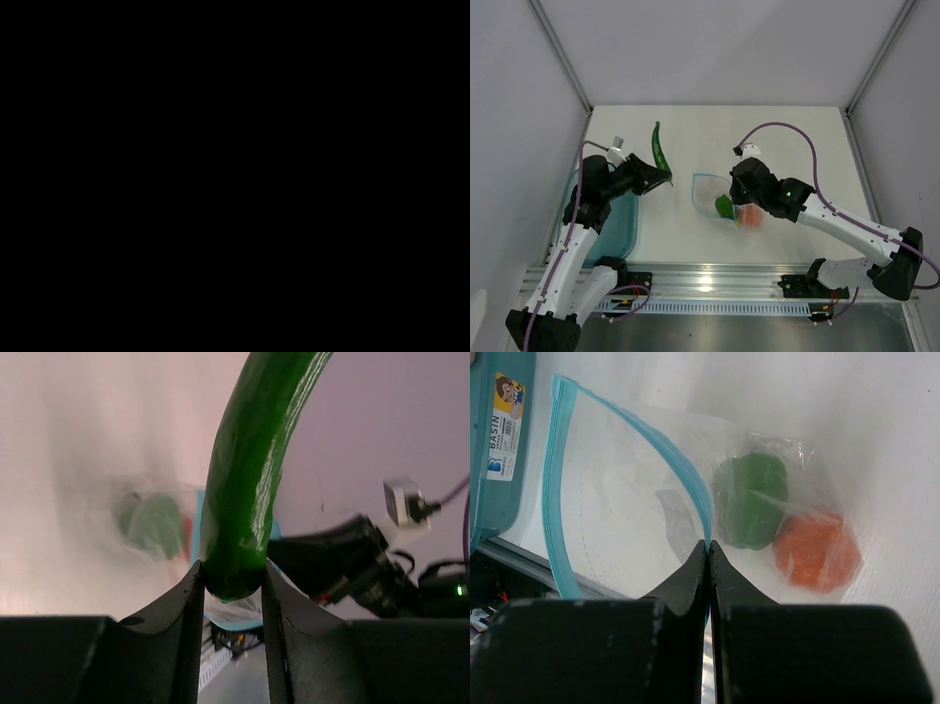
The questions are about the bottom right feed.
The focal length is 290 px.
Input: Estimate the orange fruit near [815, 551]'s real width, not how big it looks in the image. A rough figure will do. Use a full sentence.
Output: The width of the orange fruit near [815, 551] is 0.09 m.
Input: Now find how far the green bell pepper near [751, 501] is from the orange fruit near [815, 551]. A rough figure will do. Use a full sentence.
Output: The distance separating the orange fruit near [815, 551] and the green bell pepper near [751, 501] is roughly 0.09 m.
